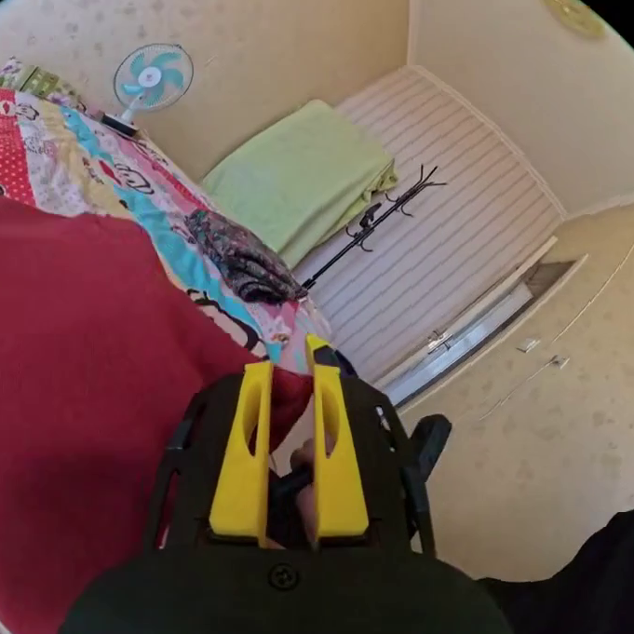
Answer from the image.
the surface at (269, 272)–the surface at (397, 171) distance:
2382 mm
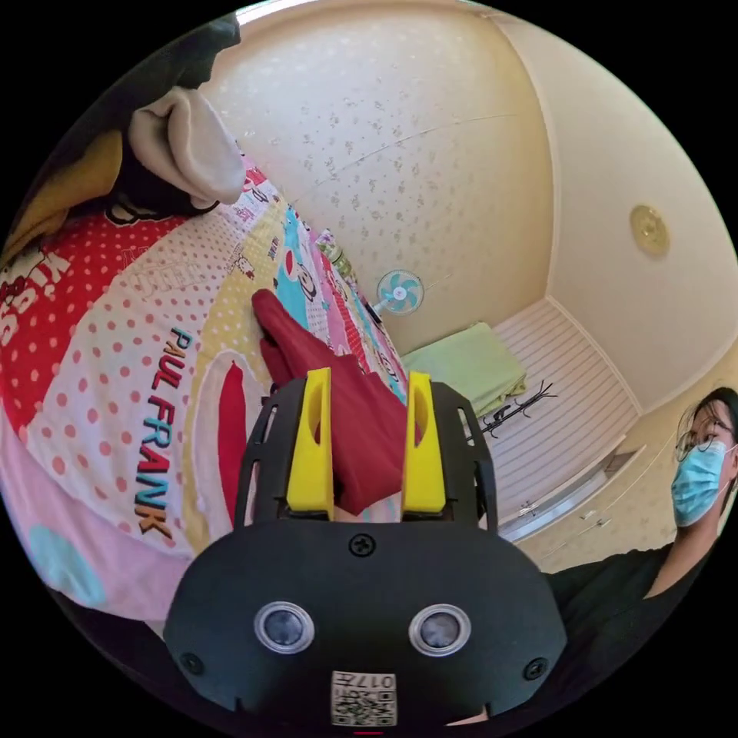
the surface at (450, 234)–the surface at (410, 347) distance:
1562 mm
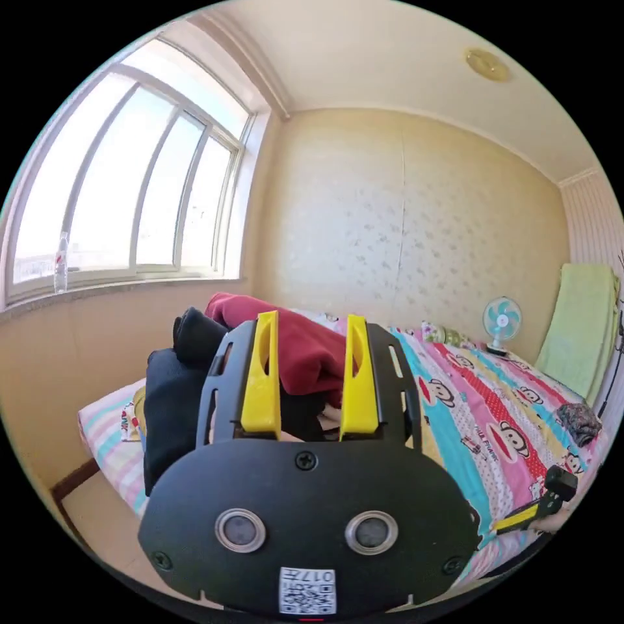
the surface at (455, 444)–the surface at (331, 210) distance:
2095 mm
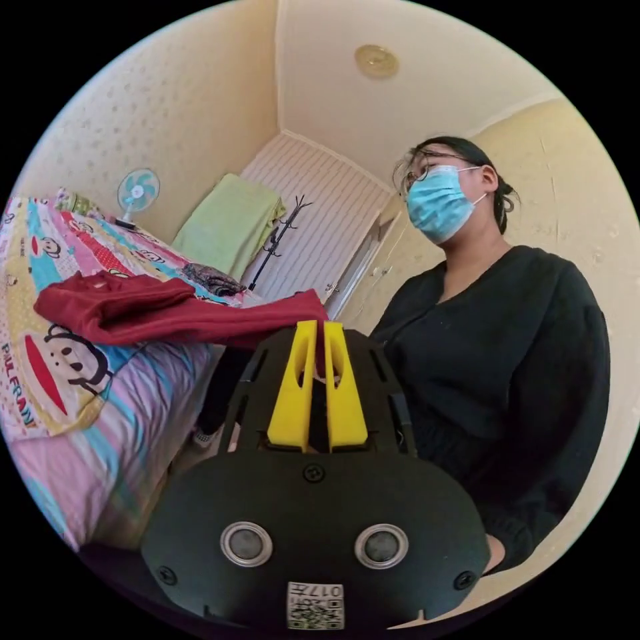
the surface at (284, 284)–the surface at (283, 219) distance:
1075 mm
